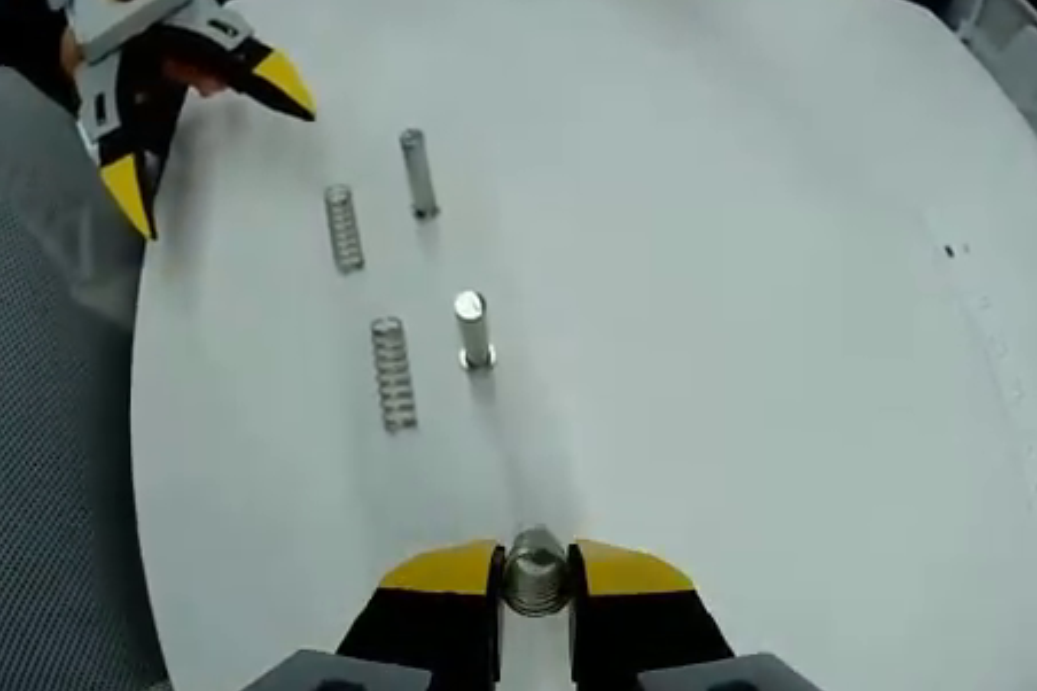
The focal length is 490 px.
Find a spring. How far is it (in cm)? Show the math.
Location: (391, 347)
Endpoints: (385, 317), (401, 431)
Apparent size = √((401 - 385)² + (431 - 317)²) = 115 px
Real size ≈ 5.6 cm
Distance from the camera = focal length · real size / apparent size = 490 · 5.6 / 115 = 23.9 cm
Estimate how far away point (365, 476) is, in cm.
20.6
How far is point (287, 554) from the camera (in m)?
0.19
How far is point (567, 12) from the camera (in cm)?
35.6
